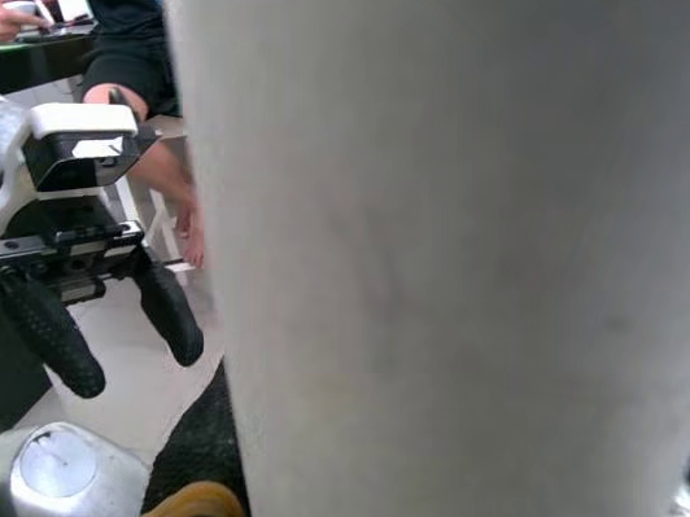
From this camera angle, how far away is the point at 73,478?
0.32 metres

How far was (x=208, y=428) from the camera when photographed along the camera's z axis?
70 mm

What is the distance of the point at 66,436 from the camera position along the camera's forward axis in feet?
1.04

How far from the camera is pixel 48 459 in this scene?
312 mm

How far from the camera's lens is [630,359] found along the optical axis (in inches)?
2.08

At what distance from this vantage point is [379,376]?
5.5 cm

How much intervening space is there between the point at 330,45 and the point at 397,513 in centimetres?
5.2

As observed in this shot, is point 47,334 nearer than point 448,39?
No

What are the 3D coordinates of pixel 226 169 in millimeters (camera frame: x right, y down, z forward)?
(-13, -10, 57)

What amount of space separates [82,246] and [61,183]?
3.9 centimetres

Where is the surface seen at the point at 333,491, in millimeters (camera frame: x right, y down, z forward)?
(-1, 28, 62)

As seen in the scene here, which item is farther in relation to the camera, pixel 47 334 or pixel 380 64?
pixel 47 334

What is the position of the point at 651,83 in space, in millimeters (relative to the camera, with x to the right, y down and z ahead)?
(26, -15, 45)

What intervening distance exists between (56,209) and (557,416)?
296 mm

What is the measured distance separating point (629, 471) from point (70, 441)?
1.113 feet

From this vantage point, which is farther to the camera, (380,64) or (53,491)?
(53,491)

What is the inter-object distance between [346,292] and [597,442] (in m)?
0.03

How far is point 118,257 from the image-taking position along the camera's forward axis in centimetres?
31.6

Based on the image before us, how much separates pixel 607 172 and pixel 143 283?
31.7 centimetres

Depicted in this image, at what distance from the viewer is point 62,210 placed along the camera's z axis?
28.5 centimetres

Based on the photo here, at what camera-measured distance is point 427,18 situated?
0.04 metres
